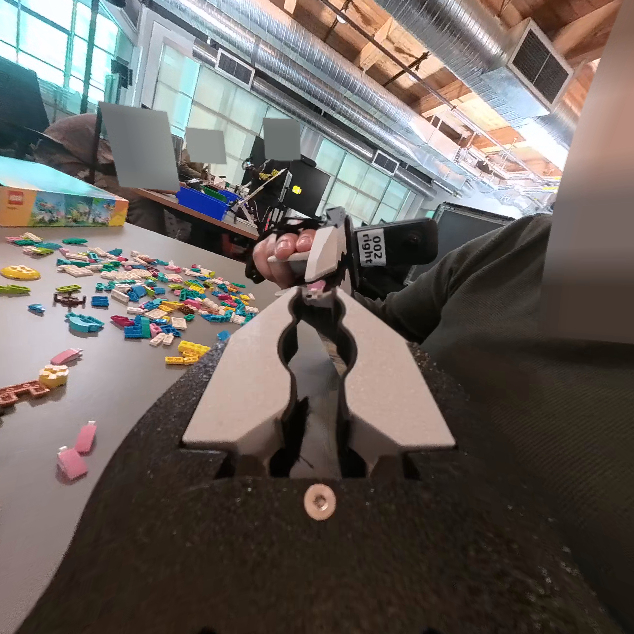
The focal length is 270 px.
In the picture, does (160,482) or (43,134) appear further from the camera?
(43,134)

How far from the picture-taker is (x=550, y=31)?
106.95 inches

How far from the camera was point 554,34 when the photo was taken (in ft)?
8.872

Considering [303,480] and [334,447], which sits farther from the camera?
[334,447]

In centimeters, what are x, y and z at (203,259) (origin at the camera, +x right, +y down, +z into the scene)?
(-28.2, -14.5, 66.4)

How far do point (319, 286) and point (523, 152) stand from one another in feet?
19.281

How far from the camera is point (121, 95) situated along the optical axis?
4.951m

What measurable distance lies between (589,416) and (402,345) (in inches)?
6.57

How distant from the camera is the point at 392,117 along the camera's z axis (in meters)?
4.417

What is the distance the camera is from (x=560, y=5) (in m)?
2.467

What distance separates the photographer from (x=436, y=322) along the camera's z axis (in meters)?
0.365

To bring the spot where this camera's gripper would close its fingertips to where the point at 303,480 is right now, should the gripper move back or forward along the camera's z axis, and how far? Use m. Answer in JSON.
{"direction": "back", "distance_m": 0.099}

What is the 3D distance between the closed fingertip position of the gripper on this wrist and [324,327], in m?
0.246

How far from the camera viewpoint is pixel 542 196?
171.27 inches

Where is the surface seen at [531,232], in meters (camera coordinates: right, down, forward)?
(0.223, -0.088, 0.278)

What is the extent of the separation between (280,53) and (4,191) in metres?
5.522

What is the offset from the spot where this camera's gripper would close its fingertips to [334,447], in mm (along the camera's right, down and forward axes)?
(17, 147, 116)

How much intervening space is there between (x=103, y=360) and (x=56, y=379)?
0.151 ft

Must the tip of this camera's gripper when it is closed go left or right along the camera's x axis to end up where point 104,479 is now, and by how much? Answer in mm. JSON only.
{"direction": "left", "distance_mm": 45}

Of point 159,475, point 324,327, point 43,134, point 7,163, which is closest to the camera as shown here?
point 159,475

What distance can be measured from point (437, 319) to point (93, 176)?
1917 mm

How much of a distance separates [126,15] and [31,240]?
6.913 metres

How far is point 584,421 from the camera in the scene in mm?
167

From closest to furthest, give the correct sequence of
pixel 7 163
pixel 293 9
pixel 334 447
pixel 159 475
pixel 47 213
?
1. pixel 159 475
2. pixel 334 447
3. pixel 47 213
4. pixel 7 163
5. pixel 293 9

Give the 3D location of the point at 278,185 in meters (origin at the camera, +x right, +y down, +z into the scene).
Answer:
(-0.411, -1.392, 2.814)

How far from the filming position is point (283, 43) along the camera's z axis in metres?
3.699

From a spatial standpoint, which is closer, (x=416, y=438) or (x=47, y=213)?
(x=416, y=438)
